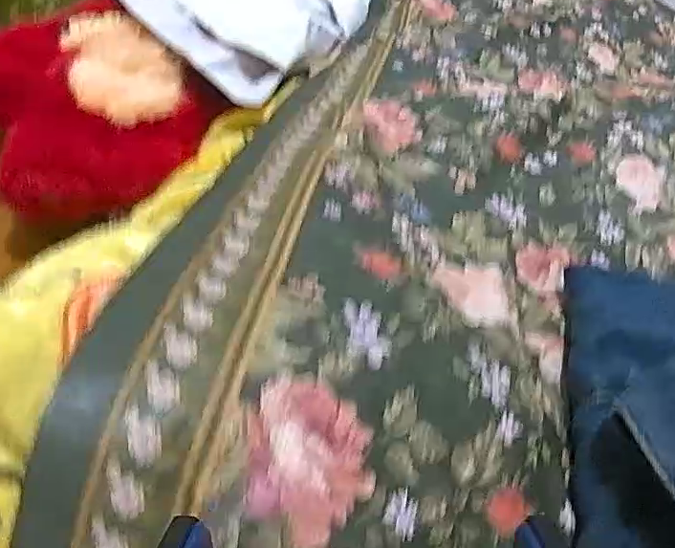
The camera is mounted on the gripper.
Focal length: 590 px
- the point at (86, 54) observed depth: 44.7 cm
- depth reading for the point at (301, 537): 17.3 cm
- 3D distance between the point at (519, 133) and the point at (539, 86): 13.6 cm
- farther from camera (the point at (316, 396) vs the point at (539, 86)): the point at (539, 86)
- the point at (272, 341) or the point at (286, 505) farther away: the point at (272, 341)
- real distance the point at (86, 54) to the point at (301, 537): 43.9 cm
